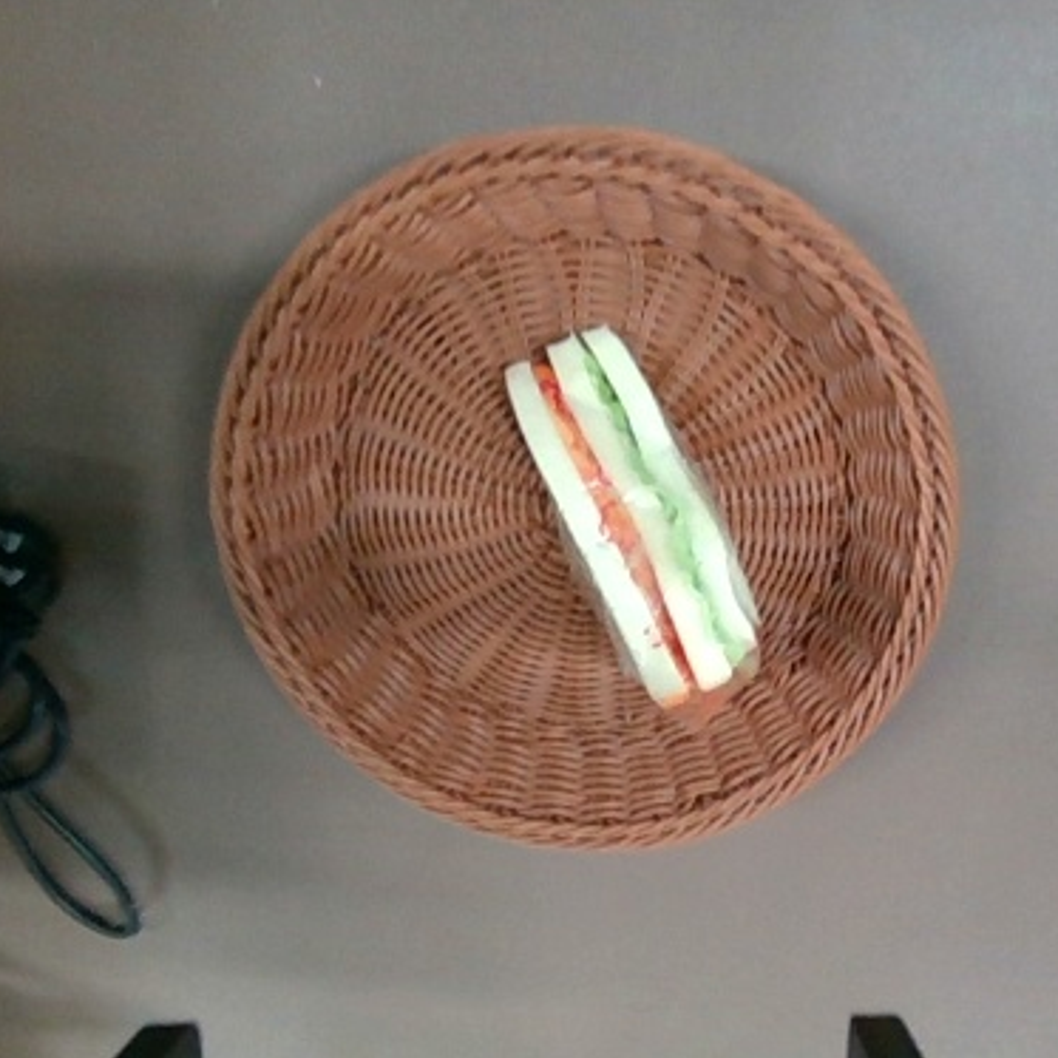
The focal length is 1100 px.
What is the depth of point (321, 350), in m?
0.424
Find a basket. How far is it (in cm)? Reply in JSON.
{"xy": [384, 628], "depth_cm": 49.7}
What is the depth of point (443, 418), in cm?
44.9
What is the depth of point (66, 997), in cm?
60.7
